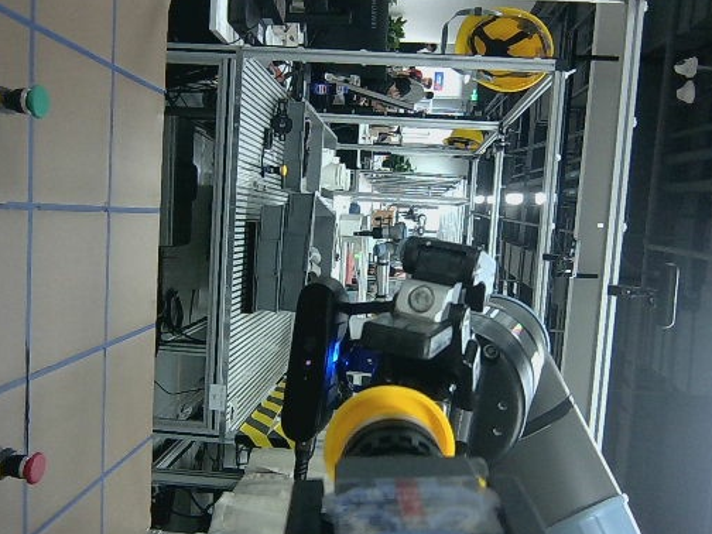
In three-dimensional space, how far apart are the spot at (427, 305) and the cap near (386, 428)? 12.3 cm
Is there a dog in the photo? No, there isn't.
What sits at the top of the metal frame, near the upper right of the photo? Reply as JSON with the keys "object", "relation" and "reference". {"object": "yellow hard hat", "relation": "next to", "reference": "metal frame"}
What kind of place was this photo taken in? It looks like a robotics lab or workshop with metal frames and equipment.
I'd like the distance from the camera to the spot at (427, 305). 29.8 cm
Which lies at the greater depth: the cap near (386, 428) or the spot at (448, 277)? The spot at (448, 277)
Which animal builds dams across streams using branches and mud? The beaver.
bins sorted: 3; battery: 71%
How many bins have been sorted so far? 3 bins have been sorted so far.
